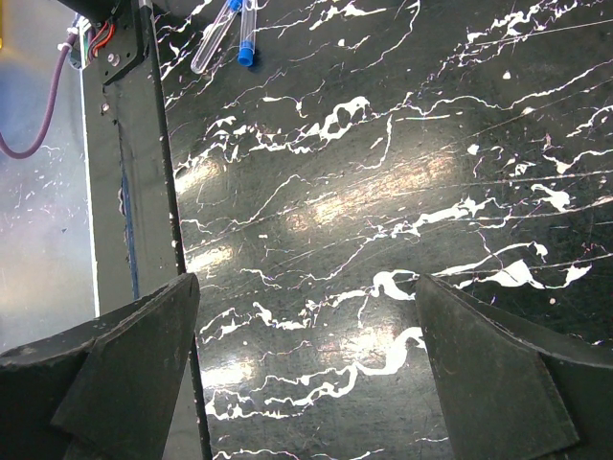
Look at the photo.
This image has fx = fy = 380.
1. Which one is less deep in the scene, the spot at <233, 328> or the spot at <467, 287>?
The nearer one is the spot at <467, 287>.
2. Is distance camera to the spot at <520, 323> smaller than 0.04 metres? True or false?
False.
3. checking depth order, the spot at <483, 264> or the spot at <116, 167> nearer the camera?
It looks like the spot at <483, 264> is nearer.
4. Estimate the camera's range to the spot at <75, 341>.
I'd estimate 0.083 metres.
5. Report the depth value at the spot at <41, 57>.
0.537 metres or so.
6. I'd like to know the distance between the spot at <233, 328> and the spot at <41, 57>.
Around 0.519 metres.
